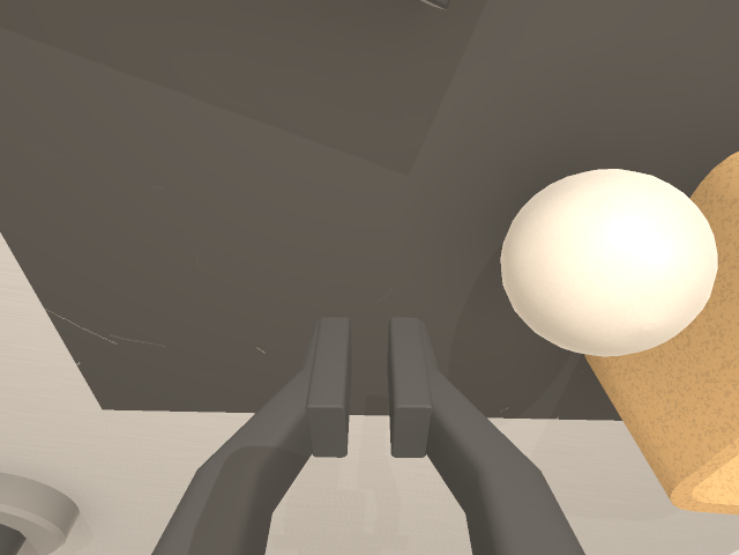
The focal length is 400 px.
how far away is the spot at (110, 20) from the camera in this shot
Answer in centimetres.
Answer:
11.3cm.
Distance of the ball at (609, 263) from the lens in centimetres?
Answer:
10.2cm.
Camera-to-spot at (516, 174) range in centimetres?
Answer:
14.2cm.
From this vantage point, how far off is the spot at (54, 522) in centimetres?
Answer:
26.7cm.
